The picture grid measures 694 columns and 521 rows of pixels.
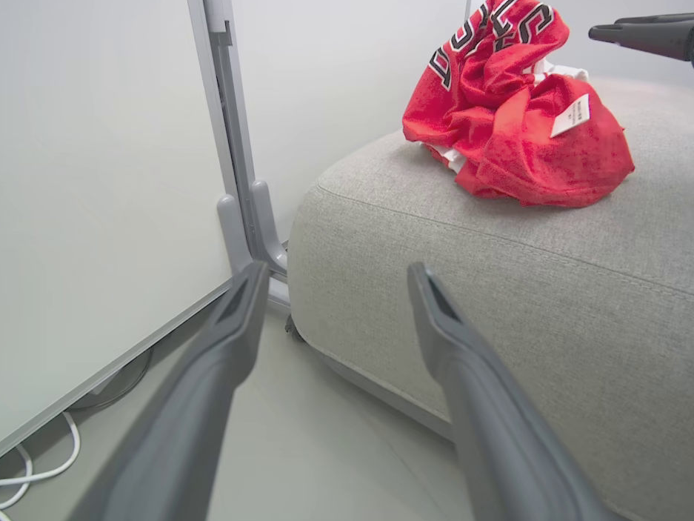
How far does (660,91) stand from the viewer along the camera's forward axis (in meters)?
0.676

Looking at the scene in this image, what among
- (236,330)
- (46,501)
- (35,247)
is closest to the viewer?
(236,330)

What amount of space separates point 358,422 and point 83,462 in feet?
1.263

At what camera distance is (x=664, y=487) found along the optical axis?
27.8 centimetres

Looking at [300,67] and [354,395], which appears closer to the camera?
[354,395]

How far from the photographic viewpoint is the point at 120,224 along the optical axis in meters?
0.489

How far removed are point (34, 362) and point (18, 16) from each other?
39.1 centimetres

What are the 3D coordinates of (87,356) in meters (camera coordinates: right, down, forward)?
(-0.361, 0.134, 0.503)

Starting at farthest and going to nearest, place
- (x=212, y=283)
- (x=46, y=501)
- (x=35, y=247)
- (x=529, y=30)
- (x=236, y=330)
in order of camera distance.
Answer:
1. (x=212, y=283)
2. (x=46, y=501)
3. (x=35, y=247)
4. (x=529, y=30)
5. (x=236, y=330)

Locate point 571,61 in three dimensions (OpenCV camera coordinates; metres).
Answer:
(0.706, -0.626, 1.085)

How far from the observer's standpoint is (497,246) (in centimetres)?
30.5

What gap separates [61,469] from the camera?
481mm

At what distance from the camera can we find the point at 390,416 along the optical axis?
542mm

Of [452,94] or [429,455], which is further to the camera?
[429,455]

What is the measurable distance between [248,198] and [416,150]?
14.55 inches

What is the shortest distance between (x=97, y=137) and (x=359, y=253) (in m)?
0.351

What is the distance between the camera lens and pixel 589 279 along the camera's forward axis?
0.269 meters

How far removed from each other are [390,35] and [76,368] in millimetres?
964

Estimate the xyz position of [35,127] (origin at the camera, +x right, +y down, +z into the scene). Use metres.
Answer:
(-0.335, -0.143, 0.375)

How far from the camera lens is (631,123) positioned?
0.454 m

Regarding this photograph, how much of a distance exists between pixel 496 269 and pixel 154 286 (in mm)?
496

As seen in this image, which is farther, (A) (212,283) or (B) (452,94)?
(A) (212,283)

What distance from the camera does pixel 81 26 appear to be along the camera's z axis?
1.244 ft
